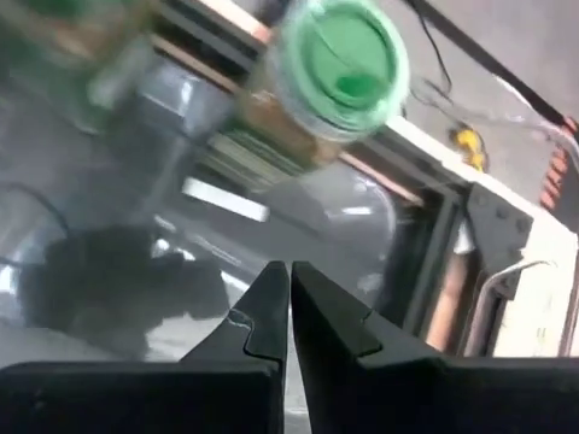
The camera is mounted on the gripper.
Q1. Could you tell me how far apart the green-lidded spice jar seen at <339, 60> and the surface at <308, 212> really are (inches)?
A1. 4.8

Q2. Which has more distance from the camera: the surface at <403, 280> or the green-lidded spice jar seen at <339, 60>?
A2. surface at <403, 280>

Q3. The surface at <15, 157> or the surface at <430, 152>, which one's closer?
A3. surface at <15, 157>

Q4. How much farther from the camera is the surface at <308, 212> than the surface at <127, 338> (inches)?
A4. 1.7

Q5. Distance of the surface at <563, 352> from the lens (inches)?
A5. 11.6

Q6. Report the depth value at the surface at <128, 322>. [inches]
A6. 7.2

